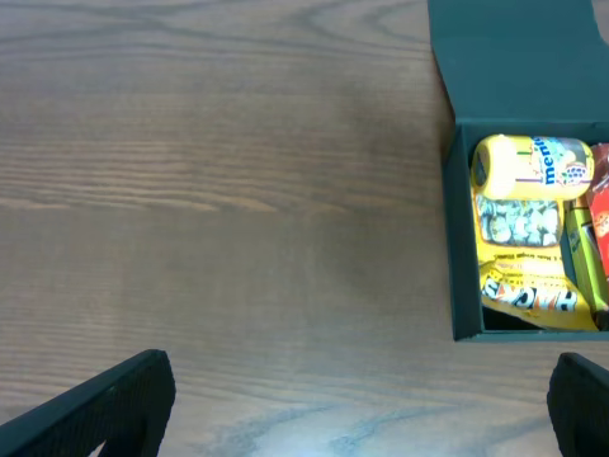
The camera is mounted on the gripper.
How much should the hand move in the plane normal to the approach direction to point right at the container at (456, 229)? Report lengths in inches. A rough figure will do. right by 4 inches / down by 4 inches
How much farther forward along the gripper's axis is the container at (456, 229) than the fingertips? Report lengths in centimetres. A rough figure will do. 27 centimetres
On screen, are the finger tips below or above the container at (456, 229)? below
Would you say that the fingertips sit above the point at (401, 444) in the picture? yes
